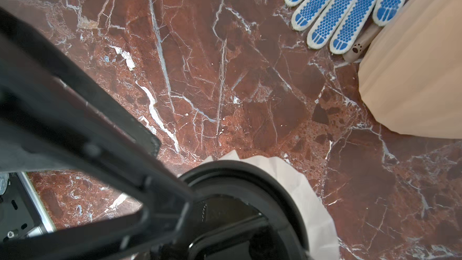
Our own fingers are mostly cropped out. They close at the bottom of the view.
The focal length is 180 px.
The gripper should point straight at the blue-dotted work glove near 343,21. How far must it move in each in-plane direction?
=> right 18.0 cm, up 12.9 cm
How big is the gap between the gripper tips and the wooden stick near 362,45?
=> around 32.4 cm
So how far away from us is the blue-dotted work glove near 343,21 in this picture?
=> around 26.3 cm
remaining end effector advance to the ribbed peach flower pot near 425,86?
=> around 11.2 cm
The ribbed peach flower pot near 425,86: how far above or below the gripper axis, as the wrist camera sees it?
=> up 6.3 cm
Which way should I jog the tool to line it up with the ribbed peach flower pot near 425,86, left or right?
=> right
